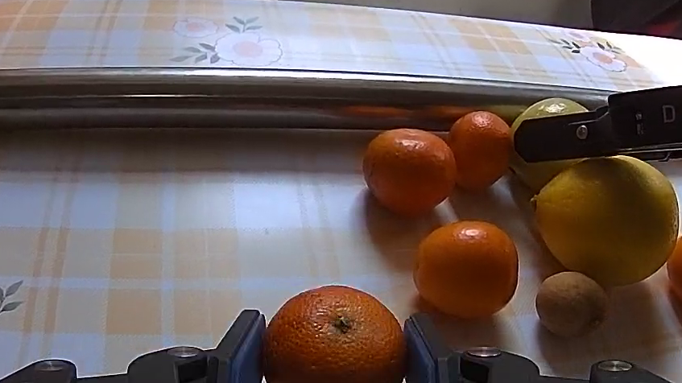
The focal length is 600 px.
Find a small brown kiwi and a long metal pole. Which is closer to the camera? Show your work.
Small brown kiwi: pixel (572, 305), depth ≈ 21.0 cm
Long metal pole: pixel (62, 98), depth ≈ 24.7 cm
Compare the depths: 21.0 < 24.7
Closer: small brown kiwi
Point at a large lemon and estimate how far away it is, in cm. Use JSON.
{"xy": [608, 214], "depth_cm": 21.8}
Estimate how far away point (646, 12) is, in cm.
115.9
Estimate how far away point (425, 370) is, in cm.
11.3
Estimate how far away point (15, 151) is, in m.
0.243
